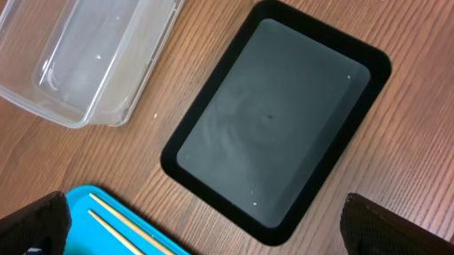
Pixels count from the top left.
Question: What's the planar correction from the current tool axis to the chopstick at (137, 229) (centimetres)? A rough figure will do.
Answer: Left by 9 cm; down by 25 cm.

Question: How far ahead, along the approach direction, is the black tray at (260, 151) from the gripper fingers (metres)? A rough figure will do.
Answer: 0.25 m.

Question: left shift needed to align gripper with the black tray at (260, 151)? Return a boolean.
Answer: False

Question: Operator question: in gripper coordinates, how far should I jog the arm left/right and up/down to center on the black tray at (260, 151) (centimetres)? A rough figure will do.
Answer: Right by 7 cm; down by 15 cm.

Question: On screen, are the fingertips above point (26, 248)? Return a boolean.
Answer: True.

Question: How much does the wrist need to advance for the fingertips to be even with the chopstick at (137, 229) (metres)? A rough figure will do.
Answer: 0.22 m.

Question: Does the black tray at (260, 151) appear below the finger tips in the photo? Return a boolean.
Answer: False.

